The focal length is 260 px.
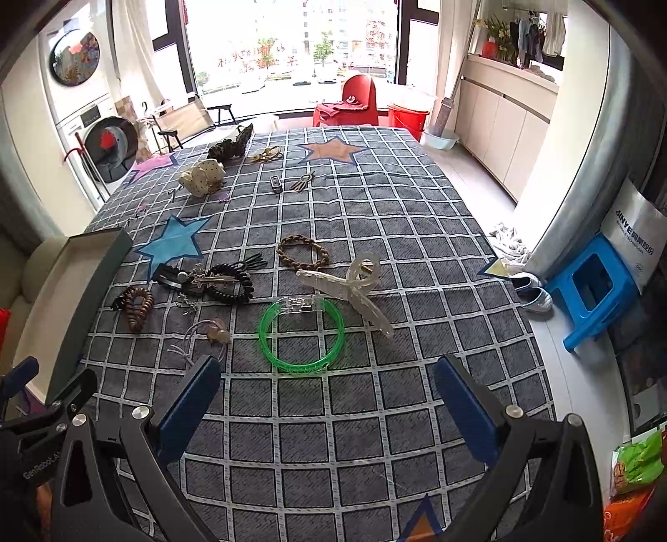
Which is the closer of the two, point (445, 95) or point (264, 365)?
point (264, 365)

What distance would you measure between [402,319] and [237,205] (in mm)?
285

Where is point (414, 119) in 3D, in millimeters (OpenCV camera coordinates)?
(647, -1207, 1505)

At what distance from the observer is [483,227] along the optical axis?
1.149m

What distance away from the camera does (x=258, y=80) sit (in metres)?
1.567

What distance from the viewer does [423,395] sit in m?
0.193

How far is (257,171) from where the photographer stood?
419mm

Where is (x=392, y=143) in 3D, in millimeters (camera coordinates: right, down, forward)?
(146, -311, 489)

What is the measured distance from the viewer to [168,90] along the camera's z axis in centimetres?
133.9

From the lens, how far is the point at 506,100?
974mm

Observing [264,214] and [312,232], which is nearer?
[312,232]

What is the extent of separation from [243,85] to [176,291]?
2194 millimetres

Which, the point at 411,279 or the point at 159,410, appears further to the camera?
the point at 411,279

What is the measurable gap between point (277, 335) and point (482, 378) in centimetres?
19.8

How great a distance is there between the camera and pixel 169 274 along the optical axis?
27.1cm

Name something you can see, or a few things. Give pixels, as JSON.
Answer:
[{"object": "blue stool", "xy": [592, 290]}, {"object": "green bangle", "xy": [301, 336]}]

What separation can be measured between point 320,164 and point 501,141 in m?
1.539

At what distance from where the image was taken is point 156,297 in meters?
0.261
